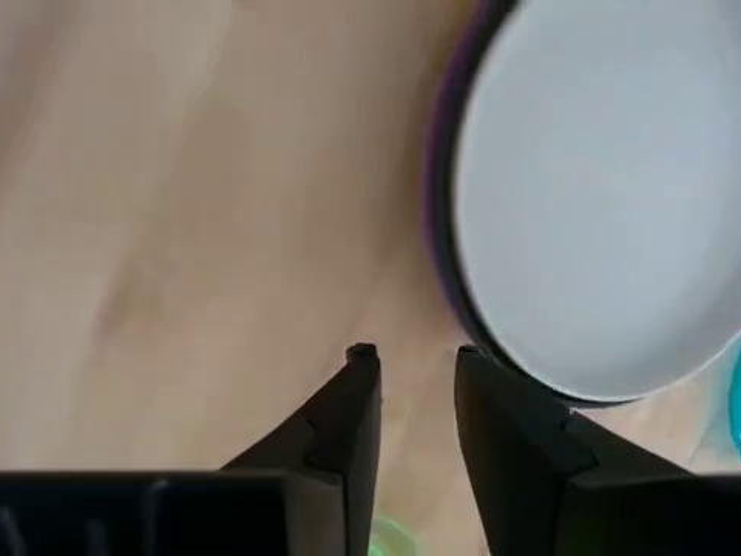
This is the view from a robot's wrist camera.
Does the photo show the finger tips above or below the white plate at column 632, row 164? In the photo, the finger tips are below the white plate at column 632, row 164.
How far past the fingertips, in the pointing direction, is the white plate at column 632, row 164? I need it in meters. Roughly 0.146 meters.
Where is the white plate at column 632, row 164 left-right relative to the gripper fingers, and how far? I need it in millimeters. Probably 110 millimeters right.
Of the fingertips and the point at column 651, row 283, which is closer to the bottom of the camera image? The fingertips are nearer the bottom of the camera image than the point at column 651, row 283.
